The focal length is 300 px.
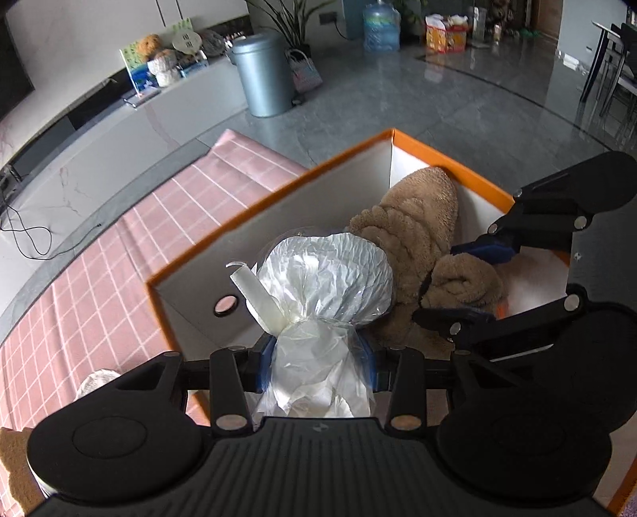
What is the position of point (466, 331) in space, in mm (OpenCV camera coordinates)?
(68, 31, 124)

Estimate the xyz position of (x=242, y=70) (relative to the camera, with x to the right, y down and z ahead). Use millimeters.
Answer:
(-343, -859, 1073)

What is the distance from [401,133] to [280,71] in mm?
1197

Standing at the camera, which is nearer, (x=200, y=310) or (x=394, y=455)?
(x=394, y=455)

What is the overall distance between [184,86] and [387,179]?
1.259 metres

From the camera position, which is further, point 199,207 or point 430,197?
point 199,207

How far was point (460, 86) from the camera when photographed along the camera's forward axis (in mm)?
1322

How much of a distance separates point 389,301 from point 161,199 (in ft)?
1.125

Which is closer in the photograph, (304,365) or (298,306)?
(304,365)

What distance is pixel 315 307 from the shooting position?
122 mm

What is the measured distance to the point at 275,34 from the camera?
1.003 metres

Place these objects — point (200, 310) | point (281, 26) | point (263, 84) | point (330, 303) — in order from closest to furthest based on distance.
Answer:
point (330, 303)
point (200, 310)
point (263, 84)
point (281, 26)

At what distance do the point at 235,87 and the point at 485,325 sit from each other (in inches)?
58.94

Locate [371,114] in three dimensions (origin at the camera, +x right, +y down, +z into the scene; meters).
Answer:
(0.224, -0.665, 1.179)

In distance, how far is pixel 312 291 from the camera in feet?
0.406

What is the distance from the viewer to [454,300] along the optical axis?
0.509ft

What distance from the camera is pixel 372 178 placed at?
228mm

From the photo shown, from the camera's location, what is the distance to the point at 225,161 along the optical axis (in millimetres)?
379

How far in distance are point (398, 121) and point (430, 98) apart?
0.326 m

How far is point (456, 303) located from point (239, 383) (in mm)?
127

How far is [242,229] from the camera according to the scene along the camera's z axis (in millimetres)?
171

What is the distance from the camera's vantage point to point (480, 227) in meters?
0.200

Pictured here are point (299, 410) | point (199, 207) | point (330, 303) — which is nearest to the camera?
point (299, 410)
